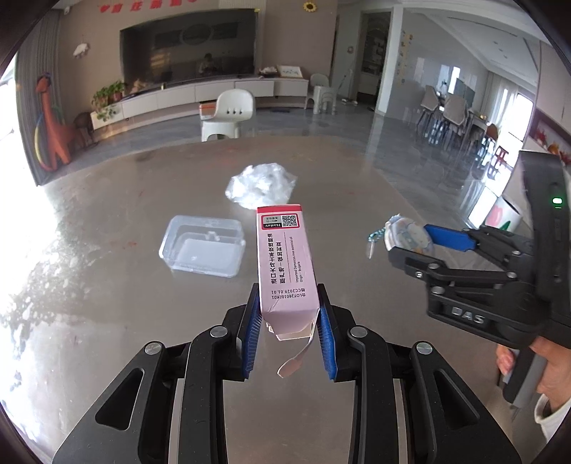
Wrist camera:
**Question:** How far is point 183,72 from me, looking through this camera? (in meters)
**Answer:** Somewhere near 1.708 m.

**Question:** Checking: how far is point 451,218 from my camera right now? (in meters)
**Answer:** Looks like 1.062 m.

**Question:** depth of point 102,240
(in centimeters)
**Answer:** Its depth is about 23.8 cm.

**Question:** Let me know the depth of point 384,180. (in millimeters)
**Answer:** About 410 mm.

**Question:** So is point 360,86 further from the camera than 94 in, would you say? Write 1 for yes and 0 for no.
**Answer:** 1

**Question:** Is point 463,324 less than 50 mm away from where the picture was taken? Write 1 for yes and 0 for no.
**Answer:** 0

